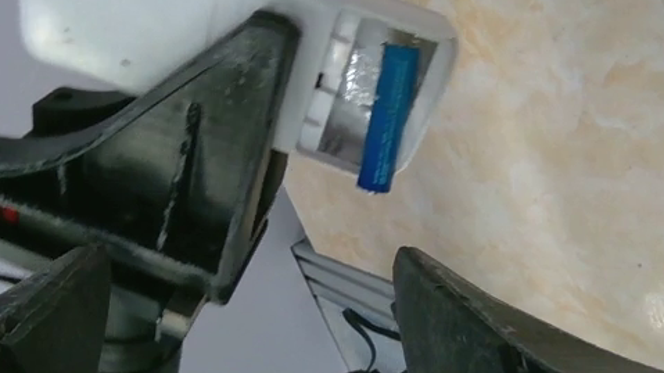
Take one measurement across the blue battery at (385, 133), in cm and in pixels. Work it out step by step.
True size ≈ 4.1 cm
Edges: (374, 191), (404, 46)
Size in pixels = √((404 - 374)² + (191 - 46)²) = 148 px
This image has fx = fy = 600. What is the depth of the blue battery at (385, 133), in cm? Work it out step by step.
Distance = focal length · true size / size in pixels = 600 · 4.1 / 148 = 16.6 cm
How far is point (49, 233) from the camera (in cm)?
20.1
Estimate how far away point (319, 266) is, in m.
0.695
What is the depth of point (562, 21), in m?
0.262
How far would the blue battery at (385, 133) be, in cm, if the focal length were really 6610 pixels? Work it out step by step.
Distance = focal length · true size / size in pixels = 6610 · 4.1 / 148 = 183.1 cm
